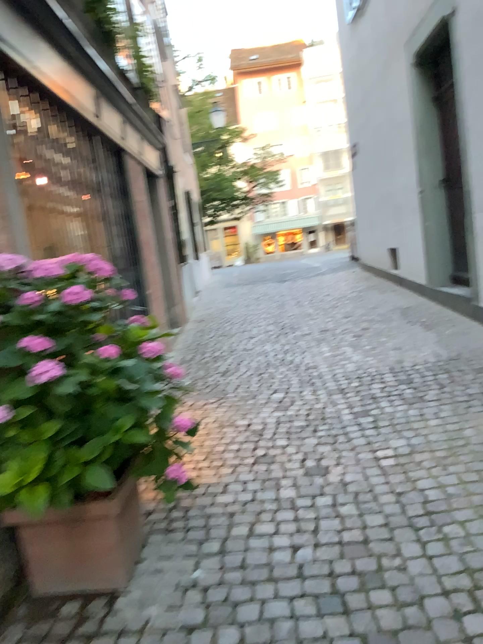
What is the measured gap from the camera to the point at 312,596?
1.94 m

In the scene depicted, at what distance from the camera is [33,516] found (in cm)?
159

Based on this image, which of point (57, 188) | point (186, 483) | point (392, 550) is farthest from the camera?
point (57, 188)

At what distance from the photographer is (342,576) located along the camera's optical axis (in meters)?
2.03

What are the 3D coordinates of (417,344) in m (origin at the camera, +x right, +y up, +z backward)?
(1.62, -0.27, -4.92)

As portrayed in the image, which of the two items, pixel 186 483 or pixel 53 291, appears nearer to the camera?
pixel 53 291

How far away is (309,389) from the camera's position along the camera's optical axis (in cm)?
422

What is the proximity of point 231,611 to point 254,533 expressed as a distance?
0.47m

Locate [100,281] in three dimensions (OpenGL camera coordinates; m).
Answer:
(-0.62, 0.15, -2.38)

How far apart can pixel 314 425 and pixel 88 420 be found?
191 cm

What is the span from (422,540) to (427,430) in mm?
1069

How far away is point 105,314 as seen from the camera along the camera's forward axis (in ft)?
7.38

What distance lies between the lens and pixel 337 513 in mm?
2465

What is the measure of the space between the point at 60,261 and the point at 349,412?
223 centimetres

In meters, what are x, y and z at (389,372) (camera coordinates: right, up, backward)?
(1.20, -0.46, -4.32)

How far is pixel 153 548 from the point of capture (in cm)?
235

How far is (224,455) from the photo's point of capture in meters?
3.23

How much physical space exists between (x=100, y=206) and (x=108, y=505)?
2931 mm

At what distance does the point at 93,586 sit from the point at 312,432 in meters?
1.72

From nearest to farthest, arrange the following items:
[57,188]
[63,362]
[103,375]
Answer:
[63,362] → [103,375] → [57,188]

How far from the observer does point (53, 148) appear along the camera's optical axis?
11.1ft

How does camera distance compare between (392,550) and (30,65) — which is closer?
(392,550)

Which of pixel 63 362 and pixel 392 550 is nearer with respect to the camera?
pixel 63 362
